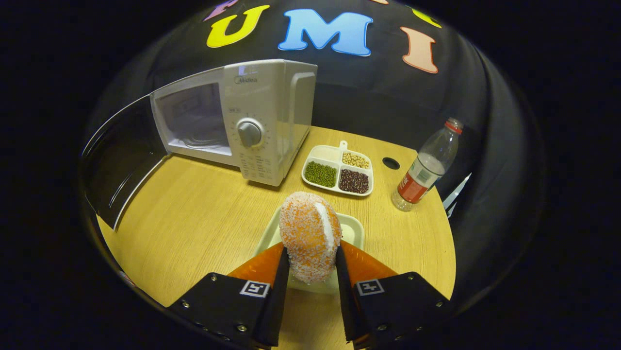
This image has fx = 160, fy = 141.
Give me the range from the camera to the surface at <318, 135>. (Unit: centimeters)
46.7 cm.
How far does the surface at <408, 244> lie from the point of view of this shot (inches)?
8.7 in.
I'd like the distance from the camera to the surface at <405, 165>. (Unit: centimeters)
40.3 cm.
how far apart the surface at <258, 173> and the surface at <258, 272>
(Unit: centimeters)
20.8 cm.
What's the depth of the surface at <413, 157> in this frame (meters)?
0.446 m.
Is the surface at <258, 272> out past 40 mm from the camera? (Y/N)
Y.
